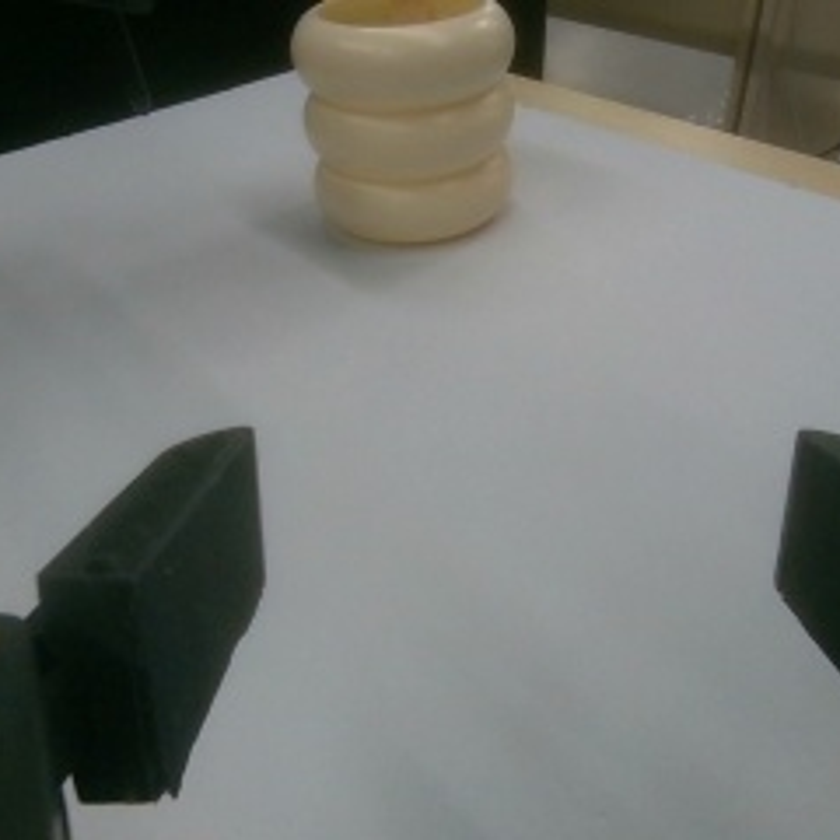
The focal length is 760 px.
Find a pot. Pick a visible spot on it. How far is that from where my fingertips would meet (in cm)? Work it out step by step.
Where the fingertips would meet: pixel (510, 464), depth ≈ 11.2 cm
Pot: pixel (407, 120), depth ≈ 33.7 cm
Forward = object depth − fingertip depth = 33.7 − 11.2 = 22.5 cm
Right of the fingertips ≈ -2.8 cm
Down from the fingertips ≈ -13.9 cm
Total distance = √(forward² + right² + down²) = √(22.5² + (-2.8)² + (-13.9)²) = 26.6 cm
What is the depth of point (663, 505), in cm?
24.2
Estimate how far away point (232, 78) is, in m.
0.715
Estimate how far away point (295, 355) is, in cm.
31.4
